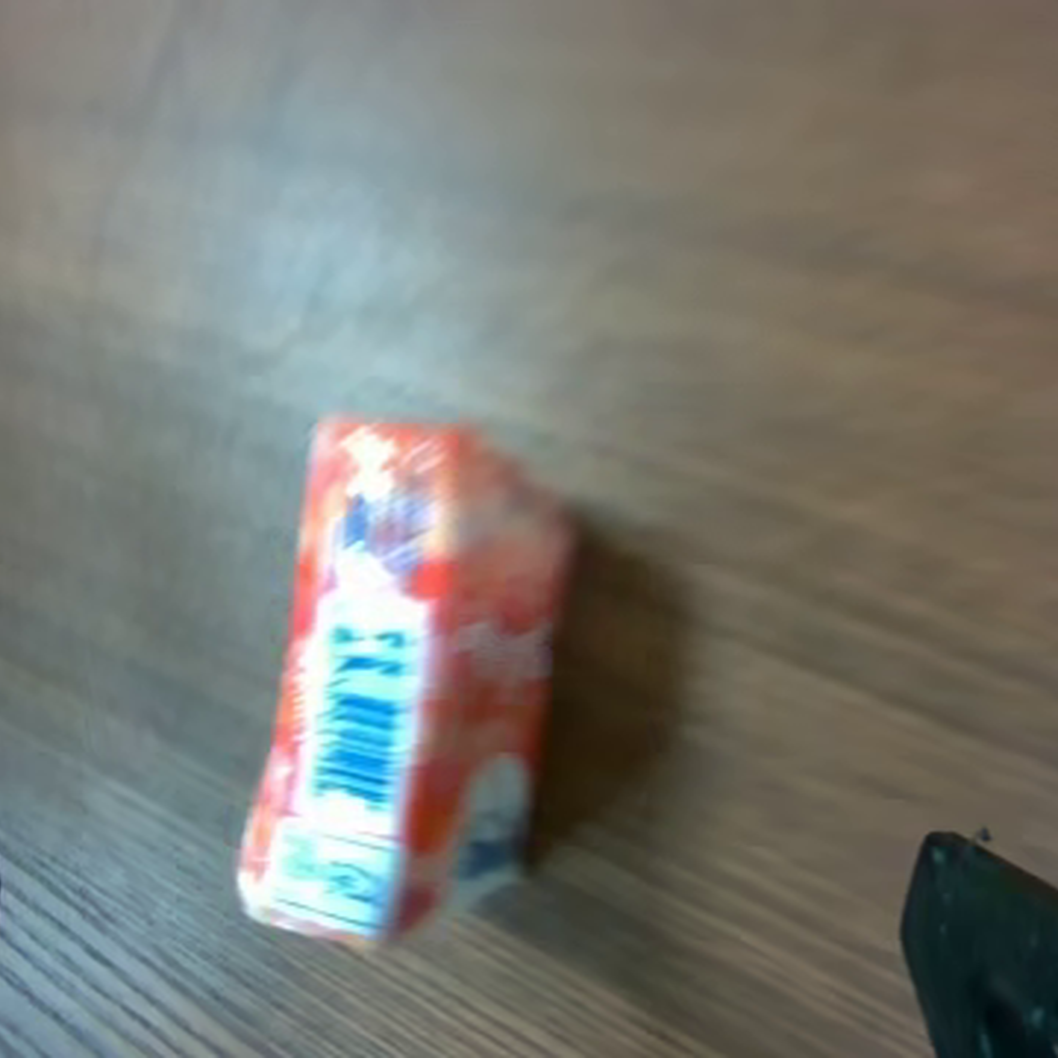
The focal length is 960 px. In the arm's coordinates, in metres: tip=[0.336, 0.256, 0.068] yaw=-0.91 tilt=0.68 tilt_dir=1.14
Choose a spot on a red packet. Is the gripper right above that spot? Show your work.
Red packet: at (389, 812)
Where the gripper would land: (610, 793)
Error right in the picture ≈ -0.020 m
Error up in the picture ≈ 0.002 m
Picture right, in the arm's axes = (cos(yaw), sin(yaw)) = (cos(-0.91), sin(-0.91)) = (0.614, -0.790)
Picture up, in the arm's axes = (-sin(yaw), cos(yaw)) = (0.790, 0.614)
Move = error right * picture right + error up * picture up = -0.020 * (0.614, -0.790) + 0.002 * (0.790, 0.614) = (-0.011, 0.017) m
Goal = tip + move = (0.336, 0.256) + (-0.011, 0.017) = (0.325, 0.273) m
Length of the move = sqrt((-0.011)^2 + 0.017^2) = 0.02025 m
Lined up (within 0.02 m)? 0.02025 >= 0.02, so no
